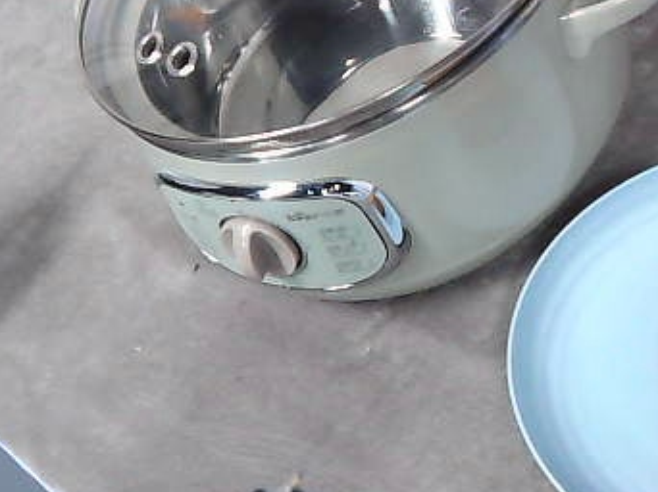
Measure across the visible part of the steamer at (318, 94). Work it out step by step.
Actual size ≈ 24.5 cm
Edge pixels: (93, 94), (622, 94)
Size in pixels = 622 - 93 = 529 px
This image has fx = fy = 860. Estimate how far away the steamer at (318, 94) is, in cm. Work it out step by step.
Distance from the camera = focal length × actual size / size in pixels = 860 × 24.5 / 529 = 39.8 cm
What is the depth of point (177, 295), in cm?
51.5
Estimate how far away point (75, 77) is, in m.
0.659
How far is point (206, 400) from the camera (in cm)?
47.2
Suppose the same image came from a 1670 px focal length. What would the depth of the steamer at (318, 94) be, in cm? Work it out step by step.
Distance from the camera = focal length × actual size / size in pixels = 1670 × 24.5 / 529 = 77.3 cm
